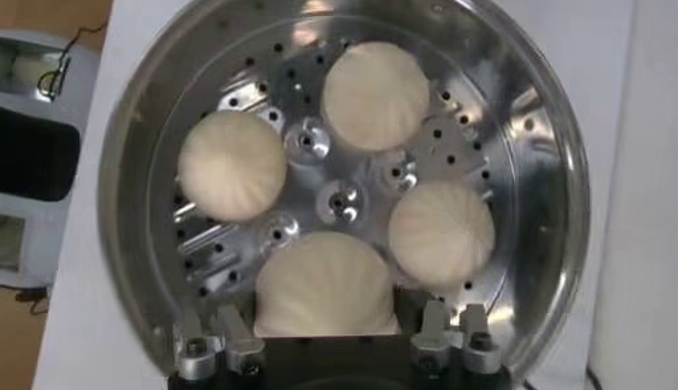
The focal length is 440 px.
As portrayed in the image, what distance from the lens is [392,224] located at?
317 mm

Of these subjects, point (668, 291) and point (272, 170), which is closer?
point (272, 170)

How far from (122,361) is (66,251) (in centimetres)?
13.1

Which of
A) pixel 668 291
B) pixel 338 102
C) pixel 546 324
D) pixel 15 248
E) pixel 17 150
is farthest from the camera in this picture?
pixel 15 248

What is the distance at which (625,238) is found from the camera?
520 millimetres

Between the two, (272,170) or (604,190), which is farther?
(604,190)

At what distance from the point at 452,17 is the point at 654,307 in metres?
0.439

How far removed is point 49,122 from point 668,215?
1084 mm

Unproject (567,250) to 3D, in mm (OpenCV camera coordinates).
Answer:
(141, 34, 276)

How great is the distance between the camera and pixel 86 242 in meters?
0.449

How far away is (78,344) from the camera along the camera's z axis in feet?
1.437

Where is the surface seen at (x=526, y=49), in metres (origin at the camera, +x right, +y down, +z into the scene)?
(0.118, -0.092, 0.283)

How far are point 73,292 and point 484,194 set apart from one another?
0.418 m

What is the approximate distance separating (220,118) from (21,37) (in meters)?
0.967

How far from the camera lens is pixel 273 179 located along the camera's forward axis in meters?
0.293

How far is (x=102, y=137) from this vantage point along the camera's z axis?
460mm

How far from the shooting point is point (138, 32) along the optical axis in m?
0.474

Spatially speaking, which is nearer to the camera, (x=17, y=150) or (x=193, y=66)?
(x=193, y=66)

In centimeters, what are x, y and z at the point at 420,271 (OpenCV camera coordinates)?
(5.6, 5.3, 30.7)

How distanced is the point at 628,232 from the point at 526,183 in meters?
0.293

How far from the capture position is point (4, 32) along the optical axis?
0.939m

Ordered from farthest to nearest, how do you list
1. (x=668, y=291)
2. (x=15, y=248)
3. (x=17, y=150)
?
1. (x=15, y=248)
2. (x=17, y=150)
3. (x=668, y=291)

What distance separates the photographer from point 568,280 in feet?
0.893
